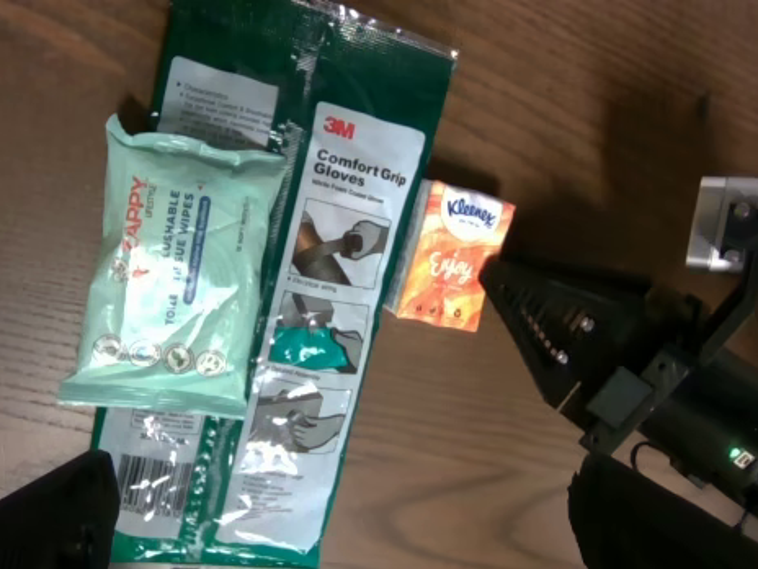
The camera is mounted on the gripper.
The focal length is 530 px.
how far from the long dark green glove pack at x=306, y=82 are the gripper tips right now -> About 20.6 cm.
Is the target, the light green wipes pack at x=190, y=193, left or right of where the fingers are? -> Left!
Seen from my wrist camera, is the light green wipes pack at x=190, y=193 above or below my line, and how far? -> About 1.2 cm up.
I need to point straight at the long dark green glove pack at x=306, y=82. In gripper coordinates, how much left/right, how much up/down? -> You'd move 1.7 cm left and 5.2 cm up.
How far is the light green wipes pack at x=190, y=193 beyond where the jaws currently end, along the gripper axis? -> 15.1 cm from the fingertips.
